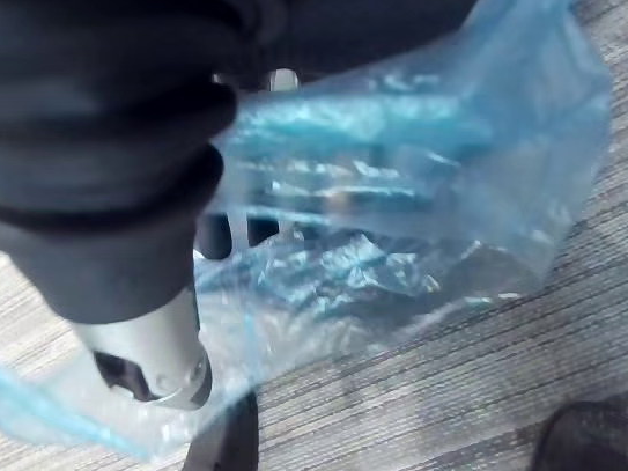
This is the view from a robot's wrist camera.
Give me the depth of point (127, 258). 6.5 centimeters.
I'd like the distance from the camera to point (161, 281). 7.5 centimeters.
Camera-wise, point (575, 193) or point (172, 249), which is closer? Point (172, 249).
Check if point (101, 230) is closer to camera than point (103, 347). Yes.
If I'm looking through this camera, how far away is point (442, 31)? 6.7 centimeters.
